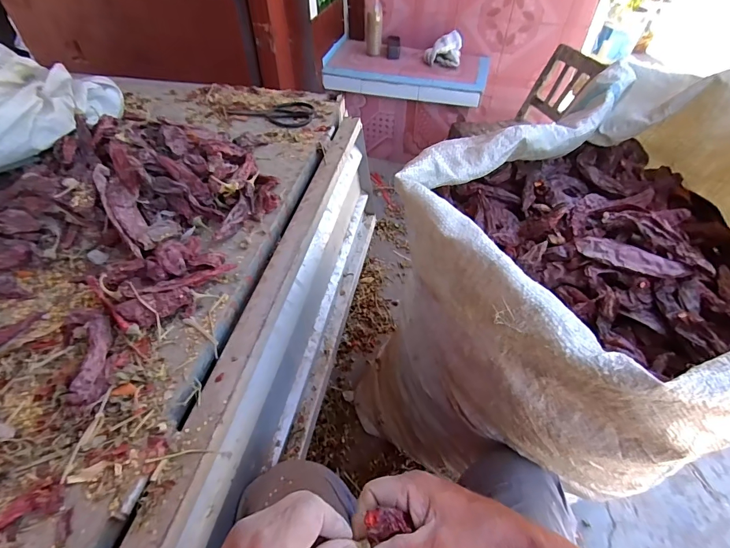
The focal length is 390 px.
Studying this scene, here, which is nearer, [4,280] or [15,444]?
[15,444]

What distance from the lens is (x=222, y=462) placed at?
44.2cm

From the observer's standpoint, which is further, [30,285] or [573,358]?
[30,285]

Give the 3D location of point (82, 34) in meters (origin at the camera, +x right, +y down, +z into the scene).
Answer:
(-1.171, -0.992, 1.618)

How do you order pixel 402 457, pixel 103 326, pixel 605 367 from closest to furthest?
pixel 605 367, pixel 103 326, pixel 402 457

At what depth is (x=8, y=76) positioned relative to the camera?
629 millimetres

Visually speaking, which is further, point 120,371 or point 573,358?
point 120,371

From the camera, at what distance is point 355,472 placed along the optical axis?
891 millimetres

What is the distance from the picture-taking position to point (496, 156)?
45.7 centimetres

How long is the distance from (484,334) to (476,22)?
1.478 meters

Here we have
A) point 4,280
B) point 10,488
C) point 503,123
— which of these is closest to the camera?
point 10,488

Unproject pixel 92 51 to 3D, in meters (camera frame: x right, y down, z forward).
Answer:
(-1.172, -0.958, 1.680)

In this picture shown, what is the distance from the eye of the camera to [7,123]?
0.601 meters

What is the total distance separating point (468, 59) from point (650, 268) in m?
1.347

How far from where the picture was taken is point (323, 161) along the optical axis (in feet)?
2.420

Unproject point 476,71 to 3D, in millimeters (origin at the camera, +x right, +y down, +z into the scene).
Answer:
(425, -768, 1485)

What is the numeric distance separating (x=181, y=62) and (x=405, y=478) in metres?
1.763

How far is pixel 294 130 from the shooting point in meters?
0.790

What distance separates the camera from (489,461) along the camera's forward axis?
1.832 ft

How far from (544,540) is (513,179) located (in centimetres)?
47.6

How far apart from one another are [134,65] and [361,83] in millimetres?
964

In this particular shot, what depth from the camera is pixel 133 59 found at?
5.272ft

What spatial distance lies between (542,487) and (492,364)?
8.67 inches
